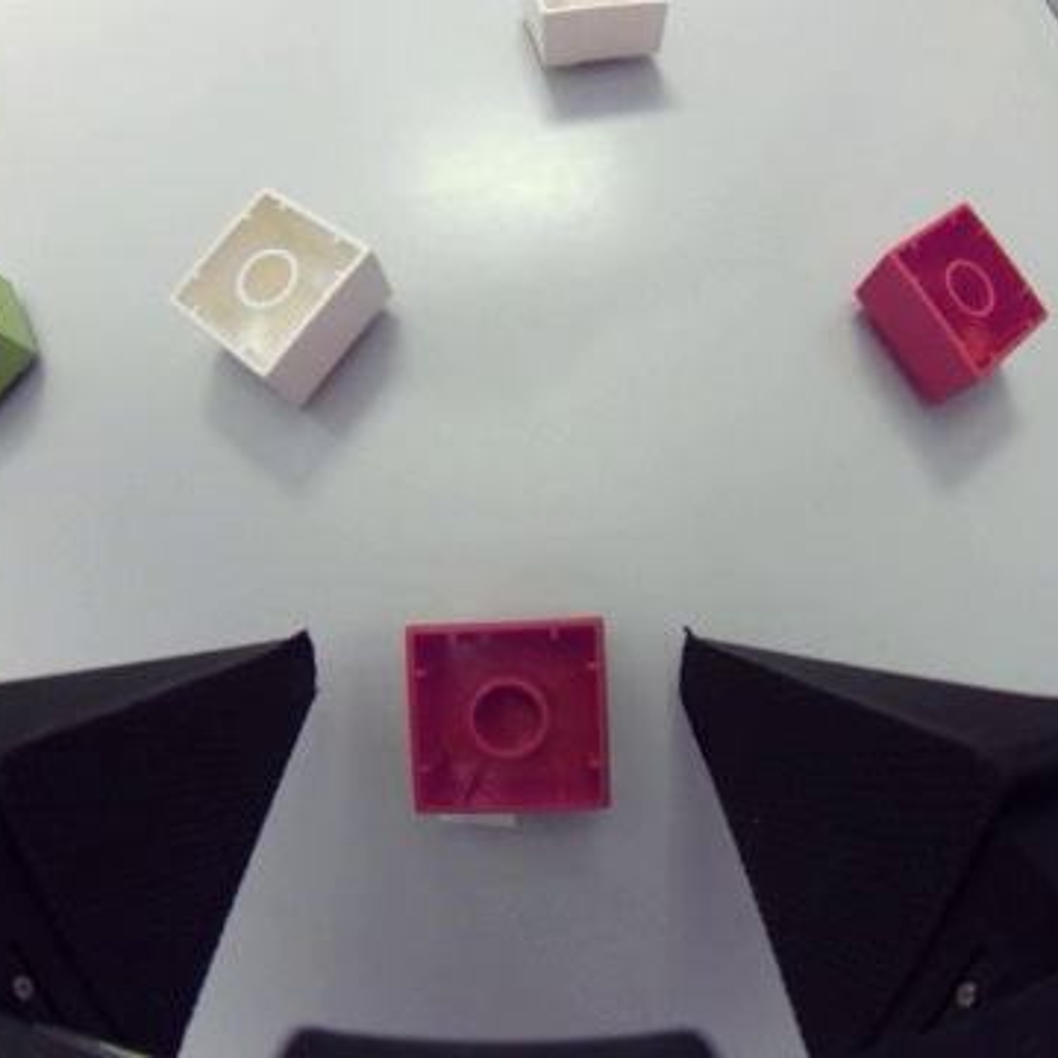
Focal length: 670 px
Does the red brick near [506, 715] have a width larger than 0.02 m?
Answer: yep
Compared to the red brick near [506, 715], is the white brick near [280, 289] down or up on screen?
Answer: up
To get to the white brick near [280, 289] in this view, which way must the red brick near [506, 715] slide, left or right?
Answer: left
